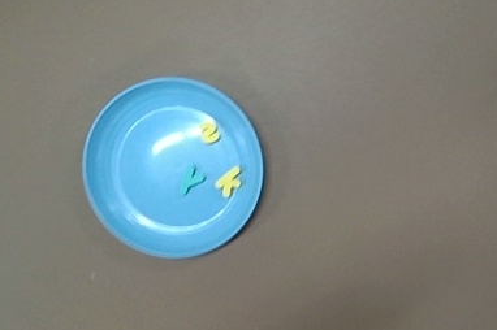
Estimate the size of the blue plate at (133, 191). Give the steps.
True size ≈ 20.1 cm
Edges: (82, 168), (264, 168)
Size in pixels = 264 - 82 = 182 px
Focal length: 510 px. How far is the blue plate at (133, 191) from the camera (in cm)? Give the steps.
Depth = focal length · true size / size in pixels = 510 · 20.1 / 182 = 56.3 cm
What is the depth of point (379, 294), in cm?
60.0
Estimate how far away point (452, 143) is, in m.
0.584
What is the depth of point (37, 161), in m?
0.572
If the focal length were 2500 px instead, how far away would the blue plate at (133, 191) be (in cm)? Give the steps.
Depth = focal length · true size / size in pixels = 2500 · 20.1 / 182 = 276.1 cm
